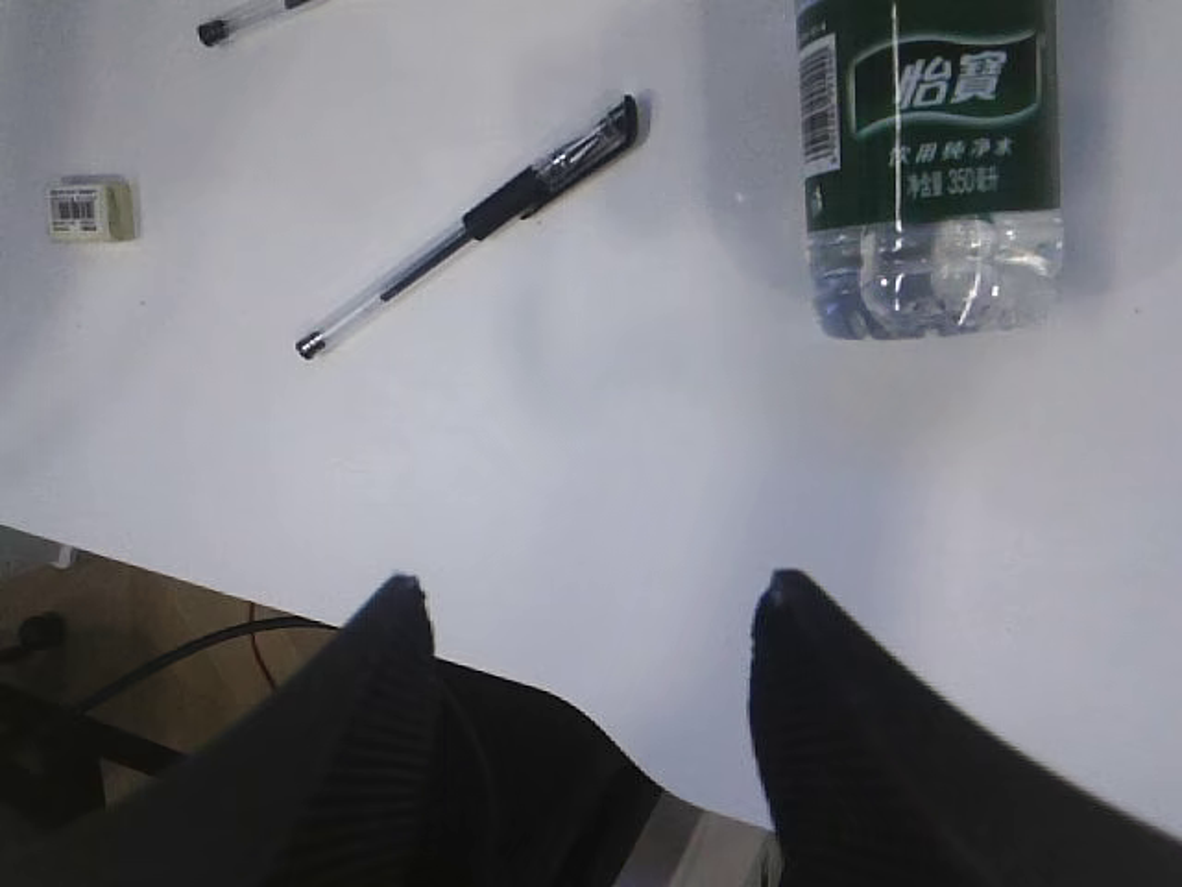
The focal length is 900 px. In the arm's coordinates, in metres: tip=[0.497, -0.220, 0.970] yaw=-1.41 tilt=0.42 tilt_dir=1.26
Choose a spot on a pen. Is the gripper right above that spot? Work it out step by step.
Pen: pixel (584, 156)
Going straight down, the gripper lands at: (785, 367)
Offset right in the picture: about -0.066 m
Offset up in the picture: about 0.062 m
Picture right, in the arm's axes = (cos(yaw), sin(yaw)) = (cos(-1.41), sin(-1.41)) = (0.160, -0.987)
Picture up, in the arm's axes = (-sin(yaw), cos(yaw)) = (0.987, 0.160)
Move = offset right * picture right + offset up * picture up = -0.066 * (0.160, -0.987) + 0.062 * (0.987, 0.160) = (0.051, 0.075) m
New position = tip + move = (0.497, -0.220) + (0.051, 0.075) = (0.548, -0.145) m
Distance to move = sqrt(0.051^2 + 0.075^2) = 0.091 m
Lined up (within 0.02 m)? 0.091 >= 0.02, so no
